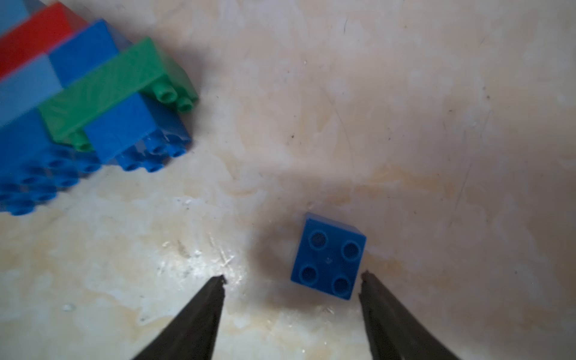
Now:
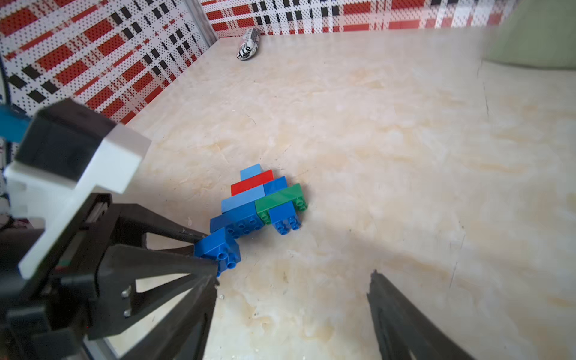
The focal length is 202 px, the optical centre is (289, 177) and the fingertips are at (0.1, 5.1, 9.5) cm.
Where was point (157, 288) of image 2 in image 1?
out of view
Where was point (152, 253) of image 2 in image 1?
out of view
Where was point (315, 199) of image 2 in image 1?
[214, 78]
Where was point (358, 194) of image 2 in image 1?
[302, 53]
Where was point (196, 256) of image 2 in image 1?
out of view
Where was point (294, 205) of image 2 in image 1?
[153, 102]
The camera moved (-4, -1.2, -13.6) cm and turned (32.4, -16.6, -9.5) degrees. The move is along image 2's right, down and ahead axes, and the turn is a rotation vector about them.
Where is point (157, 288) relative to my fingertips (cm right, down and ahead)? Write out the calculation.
Match in image 1: out of view, so can't triangulate
Estimated depth ≈ 16.8 cm
Right of the camera ≈ -11.1 cm
Down from the camera ≈ 8.7 cm
Offset = (right, down, depth) - fingertips = (-11.1, 8.7, 16.8) - (0.1, 5.1, 9.5) = (-11.2, 3.6, 7.3) cm
Between the fingers? no
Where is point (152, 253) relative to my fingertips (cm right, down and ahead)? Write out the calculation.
Match in image 1: out of view, so can't triangulate
Estimated depth ≈ 14.8 cm
Right of the camera ≈ -10.1 cm
Down from the camera ≈ 5.3 cm
Offset = (right, down, depth) - fingertips = (-10.1, 5.3, 14.8) - (0.1, 5.1, 9.5) = (-10.2, 0.2, 5.3) cm
Between the fingers? no
